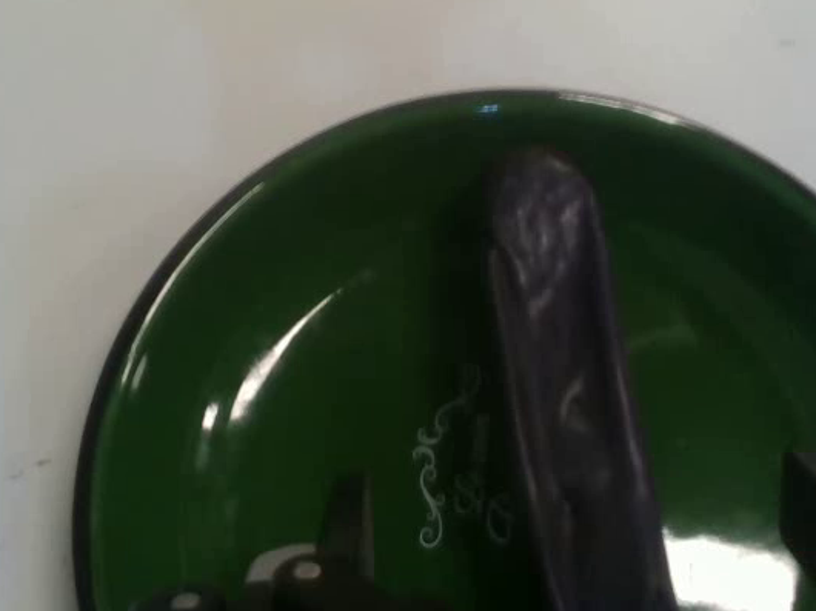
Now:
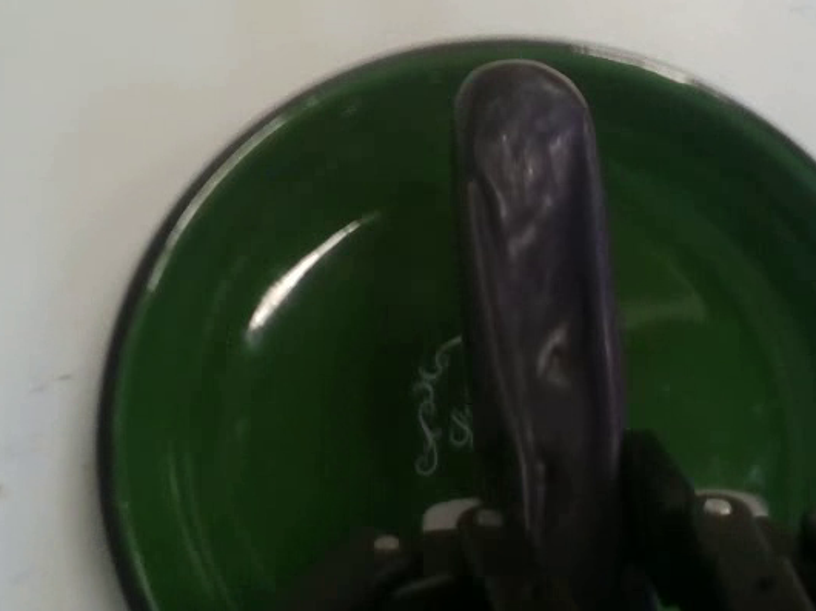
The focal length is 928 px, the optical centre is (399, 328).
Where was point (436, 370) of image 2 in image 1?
[436, 433]
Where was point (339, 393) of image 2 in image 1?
[334, 466]
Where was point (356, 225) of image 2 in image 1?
[345, 286]
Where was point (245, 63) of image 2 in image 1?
[224, 125]
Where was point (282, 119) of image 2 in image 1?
[262, 184]
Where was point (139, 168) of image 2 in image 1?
[116, 237]
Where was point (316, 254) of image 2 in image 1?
[305, 319]
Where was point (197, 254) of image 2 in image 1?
[178, 327]
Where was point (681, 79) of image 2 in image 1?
[672, 121]
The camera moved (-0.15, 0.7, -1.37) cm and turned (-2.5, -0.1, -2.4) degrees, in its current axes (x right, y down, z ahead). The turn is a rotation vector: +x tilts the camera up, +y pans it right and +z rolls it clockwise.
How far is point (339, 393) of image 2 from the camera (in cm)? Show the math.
In image 1: (334, 466)
Lens distortion: small
With the camera's turn undone = (334, 466) rotated by (2.5, 0.1, 2.4) degrees = (331, 422)
Disparity in y = 422 − 393 = 29 px
Pixels from centre = 422 − 328 = 94 px
Depth = (focal length × move down − pixels from centre × move ahead) ÷ disparity = (928 × 0.7 − 94 × (-1.37)) ÷ 29 = (649.6 − (-128.78)) ÷ 29 = 778.38 ÷ 29 = 26.8 cm
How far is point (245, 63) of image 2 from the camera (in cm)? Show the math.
In image 1: (224, 125)
Lens distortion: small
With the camera's turn undone = (224, 125) rotated by (2.5, 0.1, 2.4) degrees = (233, 75)
Disparity in x = 233 − 245 = -12 px
Pixels from centre = 233 − 399 = -166 px
Depth = (focal length × move right − pixels from centre × move ahead) ÷ disparity = (928 × (-0.15) − (-166) × (-1.37)) ÷ (-12) = (-139.2 − 227.42) ÷ (-12) = -366.62 ÷ (-12) = 30.6 cm
